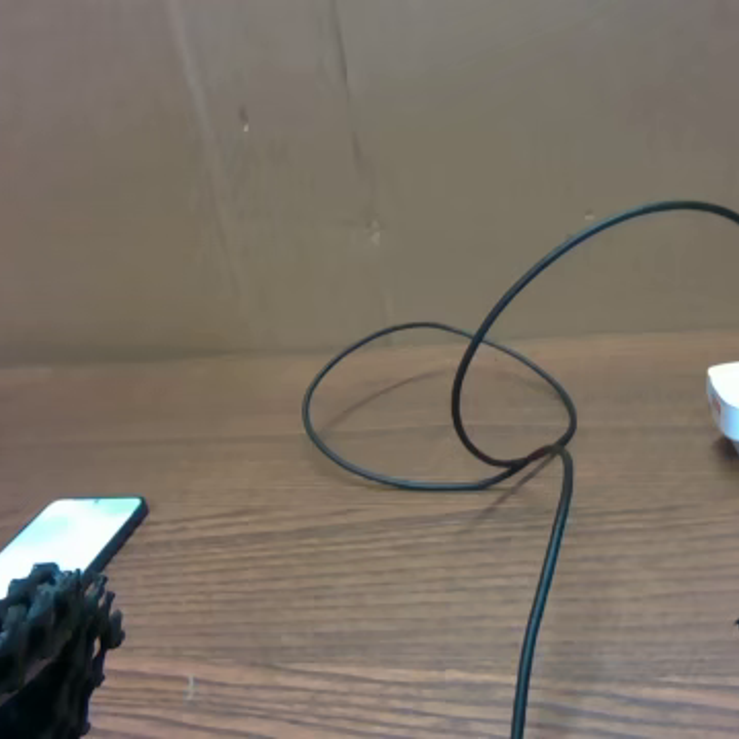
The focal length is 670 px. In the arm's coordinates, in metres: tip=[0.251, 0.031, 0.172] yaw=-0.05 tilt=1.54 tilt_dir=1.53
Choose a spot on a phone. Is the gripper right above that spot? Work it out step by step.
Phone: pixel (72, 536)
Where the gripper would land: below the picture
Offset right in the picture ≈ -0.259 m
Offset up in the picture ≈ 0.257 m
Picture right, in the arm's axes = (cos(yaw), sin(yaw)) = (cos(-0.05), sin(-0.05)) = (0.999, -0.050)
Picture up, in the arm's axes = (-sin(yaw), cos(yaw)) = (0.050, 0.999)
Move = offset right × picture right + offset up × picture up = -0.259 × (0.999, -0.050) + 0.257 × (0.050, 0.999) = (-0.246, 0.270) m
Target = tip + move = (0.251, 0.031) + (-0.246, 0.270) = (0.005, 0.301) m
Distance to move = √((-0.246)² + 0.270²) = 0.365 m
Lined up (within 0.02 m)? 0.365 ≥ 0.02, so no
